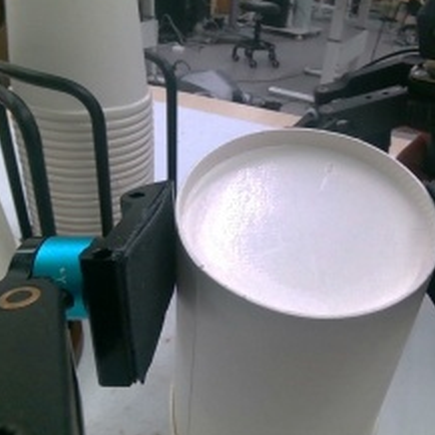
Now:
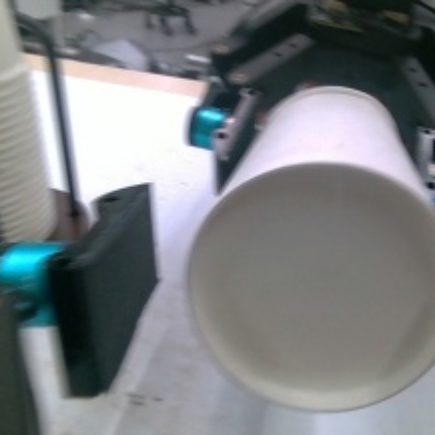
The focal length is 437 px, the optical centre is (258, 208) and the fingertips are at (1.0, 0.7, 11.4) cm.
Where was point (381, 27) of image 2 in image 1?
out of view
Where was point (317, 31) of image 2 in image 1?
[413, 84]
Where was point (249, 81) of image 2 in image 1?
[341, 118]
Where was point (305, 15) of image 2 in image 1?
[409, 72]
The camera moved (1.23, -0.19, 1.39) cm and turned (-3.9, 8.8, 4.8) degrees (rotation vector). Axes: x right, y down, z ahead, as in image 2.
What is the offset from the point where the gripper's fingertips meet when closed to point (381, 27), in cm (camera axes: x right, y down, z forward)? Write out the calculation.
Same point in image 1: out of view, so can't triangulate
Depth ≈ 18.1 cm
Right of the camera = (x − centre x) × depth ÷ focal length = (381 − 258) × 18.1 ÷ 437 = 5.1 cm
Down from the camera = (y − centre y) × depth ÷ focal length = (27 − 208) × 18.1 ÷ 437 = -7.5 cm
Offset = (right, down, depth) − fingertips = (5.1, -7.5, 18.1) − (1.0, 0.7, 11.4) = (4.1, -8.2, 6.7) cm
If I closed now, would that point be between the fingertips? no
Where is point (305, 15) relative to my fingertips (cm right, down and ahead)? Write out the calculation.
Same point in image 1: (409, 72)
Lens distortion: small
Corrected for the turn = (409, 72) rotated by (3.9, -8.8, -4.8) degrees = (327, 35)
Parallax in x = 327 − 305 = 22 px
Pixels from centre = 327 − 258 = 69 px
Depth = (focal length × move right − pixels from centre × move ahead) ÷ parallax = (437 × 1.23 − 69 × 1.39) ÷ 22 = (537.51 − 95.91) ÷ 22 = 441.6 ÷ 22 = 20.1 cm
Right of the camera = (x − centre x) × depth ÷ focal length = (305 − 258) × 20.1 ÷ 437 = 2.2 cm
Down from the camera = (y − centre y) × depth ÷ focal length = (15 − 208) × 20.1 ÷ 437 = -8.9 cm
Offset = (right, down, depth) − fingertips = (2.2, -8.9, 20.1) − (1.0, 0.7, 11.4) = (1.2, -9.6, 8.7) cm
If I closed now, would that point be between the fingertips? no
